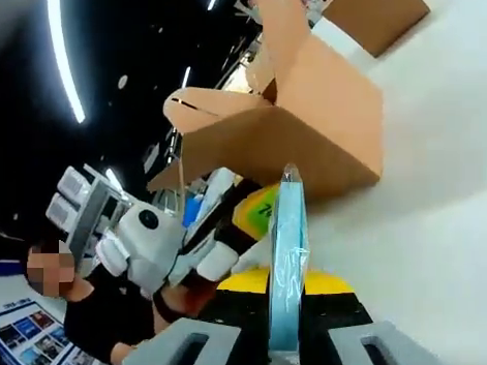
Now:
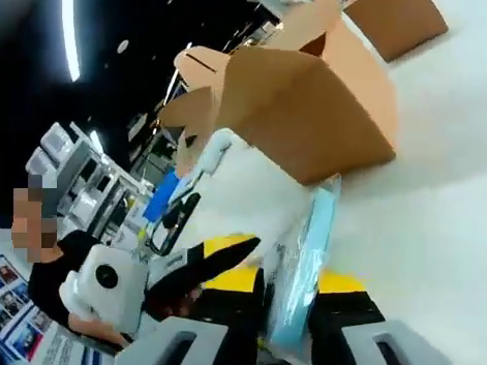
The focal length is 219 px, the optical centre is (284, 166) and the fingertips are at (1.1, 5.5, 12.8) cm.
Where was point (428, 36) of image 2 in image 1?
[412, 21]
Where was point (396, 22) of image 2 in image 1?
[376, 15]
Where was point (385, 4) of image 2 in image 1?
[360, 0]
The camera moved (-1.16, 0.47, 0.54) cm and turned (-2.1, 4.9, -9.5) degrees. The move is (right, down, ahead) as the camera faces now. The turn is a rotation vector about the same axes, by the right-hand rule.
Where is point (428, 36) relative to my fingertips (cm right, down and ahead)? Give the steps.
Match in image 1: (412, 21)
Lens distortion: too large to triangulate
Depth ≈ 16.7 cm
Right of the camera ≈ 15.7 cm
Down from the camera ≈ -14.2 cm
From the fingertips = (right, down, depth) − fingertips = (15.7, -14.2, 16.7) − (1.1, 5.5, 12.8) = (14.6, -19.7, 3.9) cm
If I closed now, would that point be between the fingertips? no
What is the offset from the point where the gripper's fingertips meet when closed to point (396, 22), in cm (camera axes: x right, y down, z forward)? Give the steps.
Match in image 1: (376, 15)
Lens distortion: too large to triangulate
Depth ≈ 17.0 cm
Right of the camera ≈ 11.8 cm
Down from the camera ≈ -15.2 cm
From the fingertips = (right, down, depth) − fingertips = (11.8, -15.2, 17.0) − (1.1, 5.5, 12.8) = (10.7, -20.7, 4.2) cm
If I closed now, would that point be between the fingertips? no
